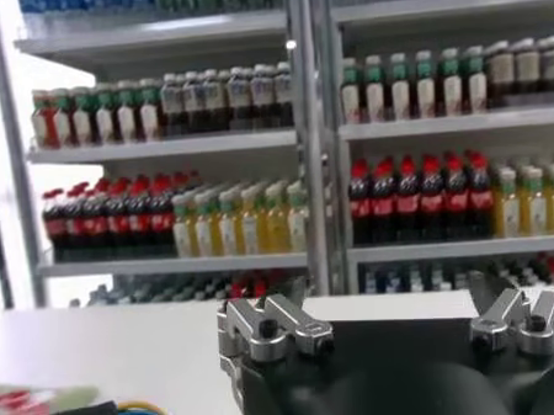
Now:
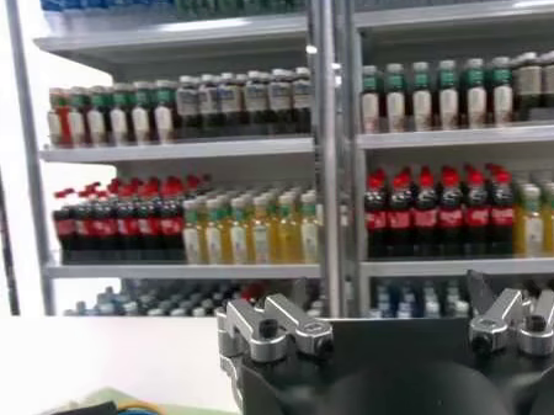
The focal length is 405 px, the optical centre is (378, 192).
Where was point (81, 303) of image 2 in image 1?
[75, 301]
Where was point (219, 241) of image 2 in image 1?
[209, 235]
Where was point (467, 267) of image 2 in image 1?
[450, 251]
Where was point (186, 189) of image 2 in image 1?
[174, 185]
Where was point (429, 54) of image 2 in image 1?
[405, 46]
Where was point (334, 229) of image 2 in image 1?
[320, 219]
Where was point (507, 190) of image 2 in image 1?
[485, 174]
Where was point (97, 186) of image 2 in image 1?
[86, 186]
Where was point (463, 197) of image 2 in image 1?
[443, 183]
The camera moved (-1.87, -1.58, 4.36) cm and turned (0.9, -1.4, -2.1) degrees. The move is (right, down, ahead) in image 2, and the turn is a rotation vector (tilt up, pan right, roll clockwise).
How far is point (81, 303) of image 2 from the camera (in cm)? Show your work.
Match in image 1: (75, 301)
Lens distortion: small
Corrected for the turn = (75, 301) rotated by (-0.9, 1.4, 2.1) degrees = (85, 295)
Parallax in y = 295 - 303 = -8 px, too small to triangulate
Estimated depth ≈ 131.3 cm
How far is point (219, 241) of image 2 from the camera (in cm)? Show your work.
Match in image 1: (209, 235)
Lens distortion: small
Corrected for the turn = (209, 235) rotated by (-0.9, 1.4, 2.1) degrees = (219, 235)
Parallax in y = 235 - 241 = -6 px, too small to triangulate
Estimated depth ≈ 118.6 cm
